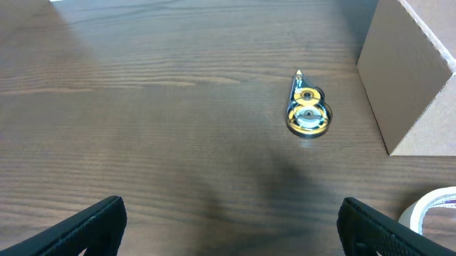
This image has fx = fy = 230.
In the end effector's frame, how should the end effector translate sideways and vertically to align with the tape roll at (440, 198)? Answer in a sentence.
To center the tape roll at (440, 198) on the tool axis, the gripper moves 0.156 metres to the right and 0.048 metres down.
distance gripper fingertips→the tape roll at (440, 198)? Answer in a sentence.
Right now, the tape roll at (440, 198) is 0.173 metres from the gripper tips.
